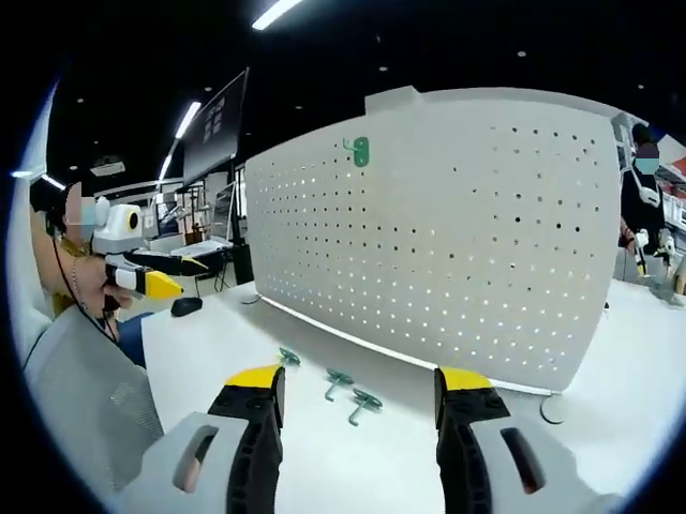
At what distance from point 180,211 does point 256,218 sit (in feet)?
16.068

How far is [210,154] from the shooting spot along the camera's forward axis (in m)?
0.670

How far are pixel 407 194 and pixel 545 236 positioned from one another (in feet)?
0.581

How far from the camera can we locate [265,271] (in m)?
0.532

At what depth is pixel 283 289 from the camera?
498 millimetres

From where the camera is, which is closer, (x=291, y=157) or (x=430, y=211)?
(x=430, y=211)

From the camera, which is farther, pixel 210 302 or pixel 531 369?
pixel 210 302

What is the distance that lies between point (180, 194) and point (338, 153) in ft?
19.340

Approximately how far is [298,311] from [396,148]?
14.86 inches

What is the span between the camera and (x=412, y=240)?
0.286 metres

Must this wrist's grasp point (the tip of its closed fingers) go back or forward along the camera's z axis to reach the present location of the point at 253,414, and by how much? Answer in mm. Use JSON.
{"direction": "back", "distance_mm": 71}

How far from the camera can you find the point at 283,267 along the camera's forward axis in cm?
47.5

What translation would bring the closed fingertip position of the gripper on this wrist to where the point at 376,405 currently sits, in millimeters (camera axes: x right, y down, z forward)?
(14, 121, 114)

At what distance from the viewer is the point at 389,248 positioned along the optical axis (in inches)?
12.14

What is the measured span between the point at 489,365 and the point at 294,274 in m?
0.392

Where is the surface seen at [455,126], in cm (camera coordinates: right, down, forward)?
(11.6, -16.1, 21.3)

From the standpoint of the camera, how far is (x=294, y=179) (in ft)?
1.294

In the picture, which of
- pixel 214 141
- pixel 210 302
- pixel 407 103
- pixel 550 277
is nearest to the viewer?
pixel 550 277

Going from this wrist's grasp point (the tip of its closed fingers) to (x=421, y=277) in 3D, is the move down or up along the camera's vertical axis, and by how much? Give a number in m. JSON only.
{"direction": "up", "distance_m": 0.036}

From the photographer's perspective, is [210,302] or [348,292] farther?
[210,302]

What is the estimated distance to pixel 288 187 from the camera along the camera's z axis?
40.8 cm

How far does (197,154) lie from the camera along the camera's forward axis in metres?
0.736

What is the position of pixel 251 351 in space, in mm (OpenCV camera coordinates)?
(-186, 158, 351)

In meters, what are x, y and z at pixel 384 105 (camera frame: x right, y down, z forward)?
(0.372, -2.090, 2.453)

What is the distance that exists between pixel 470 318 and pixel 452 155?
20.2cm

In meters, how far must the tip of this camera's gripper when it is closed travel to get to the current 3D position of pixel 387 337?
0.231

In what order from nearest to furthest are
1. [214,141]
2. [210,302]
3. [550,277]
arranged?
[550,277]
[210,302]
[214,141]
